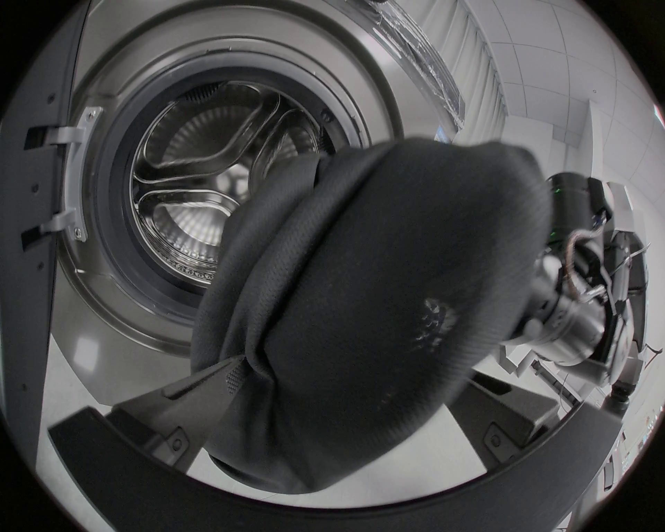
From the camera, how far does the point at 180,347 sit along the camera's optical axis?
0.20m

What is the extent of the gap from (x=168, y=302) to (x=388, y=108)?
368mm

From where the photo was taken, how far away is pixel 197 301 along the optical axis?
0.21m

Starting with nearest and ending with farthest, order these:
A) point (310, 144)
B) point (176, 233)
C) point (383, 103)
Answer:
1. point (383, 103)
2. point (176, 233)
3. point (310, 144)

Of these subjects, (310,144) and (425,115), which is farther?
(310,144)

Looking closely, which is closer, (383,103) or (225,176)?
(383,103)

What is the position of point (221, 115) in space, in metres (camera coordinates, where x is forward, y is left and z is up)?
(0.295, 0.253, 0.343)

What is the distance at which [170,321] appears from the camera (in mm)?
173

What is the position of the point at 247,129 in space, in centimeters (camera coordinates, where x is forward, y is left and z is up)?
(32.9, 19.3, 31.3)

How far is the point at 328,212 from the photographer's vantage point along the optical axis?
0.07 m

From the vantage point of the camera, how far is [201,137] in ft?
0.96

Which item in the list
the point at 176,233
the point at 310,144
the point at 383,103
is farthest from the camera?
the point at 310,144

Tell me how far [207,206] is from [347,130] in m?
0.38

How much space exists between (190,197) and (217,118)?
19.4cm

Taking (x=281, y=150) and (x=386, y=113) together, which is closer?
(x=386, y=113)

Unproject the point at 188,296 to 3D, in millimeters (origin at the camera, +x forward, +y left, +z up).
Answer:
(205, 197, -43)

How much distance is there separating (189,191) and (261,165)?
183 millimetres

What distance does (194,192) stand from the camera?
0.34 meters

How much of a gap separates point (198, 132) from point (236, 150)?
0.10 metres

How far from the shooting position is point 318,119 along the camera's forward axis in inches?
7.40

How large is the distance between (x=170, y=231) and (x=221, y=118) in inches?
11.50

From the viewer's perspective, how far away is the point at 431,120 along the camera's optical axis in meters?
0.21

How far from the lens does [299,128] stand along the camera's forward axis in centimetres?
39.7
